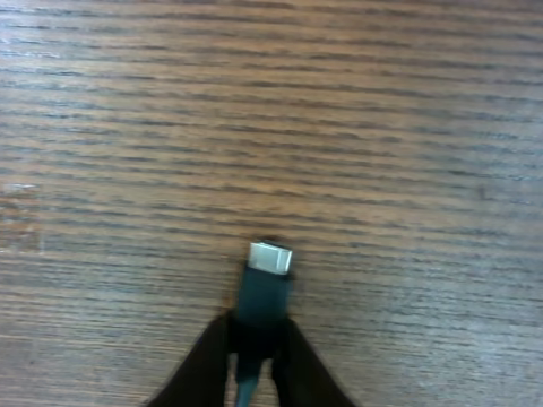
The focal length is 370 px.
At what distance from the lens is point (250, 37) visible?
0.236 ft

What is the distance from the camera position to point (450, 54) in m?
0.074

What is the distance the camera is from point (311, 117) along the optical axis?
77 millimetres

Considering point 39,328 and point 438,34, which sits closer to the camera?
point 438,34

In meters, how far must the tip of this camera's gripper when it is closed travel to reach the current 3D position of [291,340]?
0.019

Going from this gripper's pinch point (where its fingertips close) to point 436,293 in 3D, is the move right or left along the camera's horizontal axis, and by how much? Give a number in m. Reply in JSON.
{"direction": "right", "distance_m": 0.046}

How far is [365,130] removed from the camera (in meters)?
0.079

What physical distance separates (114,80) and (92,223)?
0.110ft

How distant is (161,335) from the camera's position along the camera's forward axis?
96mm

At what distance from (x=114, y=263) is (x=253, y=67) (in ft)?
0.187

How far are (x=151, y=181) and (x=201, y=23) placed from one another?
0.115 ft

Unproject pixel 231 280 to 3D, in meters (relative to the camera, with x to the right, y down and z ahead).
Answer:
(-0.010, 0.019, 0.090)

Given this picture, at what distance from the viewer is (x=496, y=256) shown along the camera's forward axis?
8.9 centimetres

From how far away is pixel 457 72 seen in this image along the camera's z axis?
2.95 inches

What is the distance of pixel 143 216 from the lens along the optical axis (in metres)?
0.084

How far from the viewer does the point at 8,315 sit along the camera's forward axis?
0.305ft

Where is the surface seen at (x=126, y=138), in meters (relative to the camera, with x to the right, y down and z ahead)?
(-0.032, -0.014, 0.078)

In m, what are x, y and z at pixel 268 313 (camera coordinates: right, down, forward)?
(-0.001, 0.027, 0.089)

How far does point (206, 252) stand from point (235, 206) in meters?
0.014

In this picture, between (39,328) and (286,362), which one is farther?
(39,328)

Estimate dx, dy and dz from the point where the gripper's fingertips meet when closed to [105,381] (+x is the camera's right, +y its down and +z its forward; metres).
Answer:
(-0.042, 0.016, 0.006)

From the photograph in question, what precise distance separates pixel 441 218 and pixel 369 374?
0.048 m

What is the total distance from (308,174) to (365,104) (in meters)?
0.019
